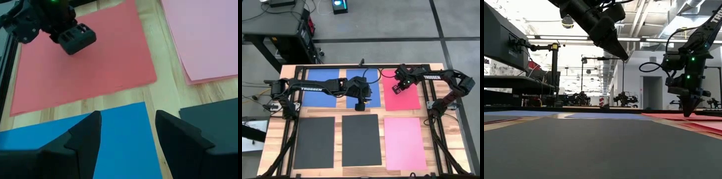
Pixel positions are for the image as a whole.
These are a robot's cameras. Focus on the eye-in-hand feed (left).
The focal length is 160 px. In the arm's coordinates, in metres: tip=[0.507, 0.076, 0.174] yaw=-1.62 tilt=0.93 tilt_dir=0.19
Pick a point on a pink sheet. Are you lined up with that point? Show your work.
Pink sheet: pixel (224, 34)
Going straight down, the gripper lands at: (155, 156)
Error right in the image ≈ 0.151 m
Error up in the image ≈ 0.199 m
Image right, in the arm's axes = (cos(yaw), sin(yaw)) = (cos(-1.62), sin(-1.62)) = (-0.049, -0.999)
Image up, in the arm's axes = (-sin(yaw), cos(yaw)) = (0.999, -0.049)
Move = error right × image right + error up × image up = 0.151 × (-0.049, -0.999) + 0.199 × (0.999, -0.049) = (0.191, -0.161) m
New position = tip + move = (0.507, 0.076) + (0.191, -0.161) = (0.698, -0.085) m
Length of the move = √(0.191² + (-0.161)²) = 0.250 m
Lined up (within 0.02 m)? 0.250 ≥ 0.02, so no
